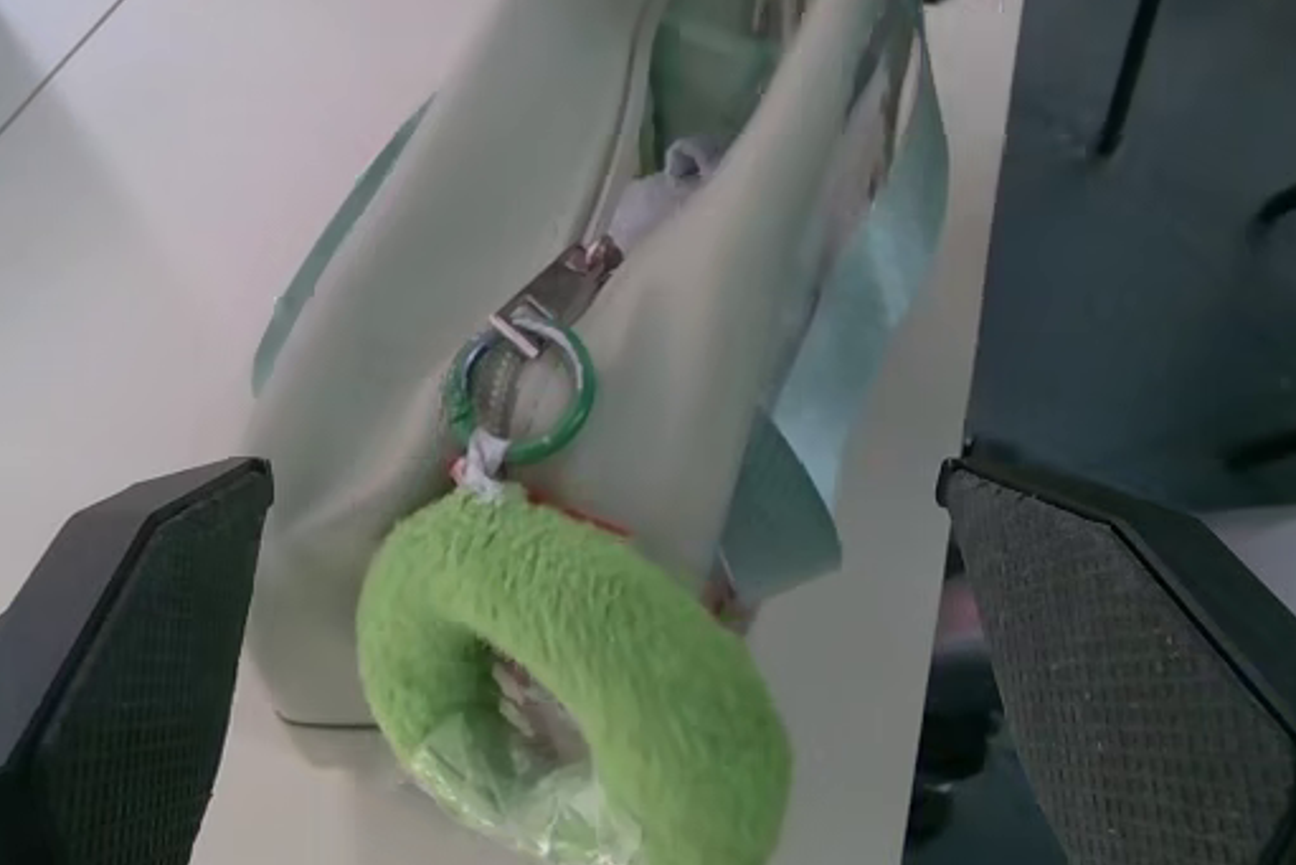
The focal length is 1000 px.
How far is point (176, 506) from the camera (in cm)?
8.2
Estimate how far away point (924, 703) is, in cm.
27.3
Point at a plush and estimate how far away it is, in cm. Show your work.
Position in the image: (475, 577)
Edge pixels: (368, 574), (785, 795)
Size in the image = √((785 - 368)² + (795 - 574)²) = 472 px
Real size ≈ 6.6 cm
Distance from the camera = focal length · real size / size in the image = 1000 · 6.6 / 472 = 14.0 cm
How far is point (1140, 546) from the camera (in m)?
0.074
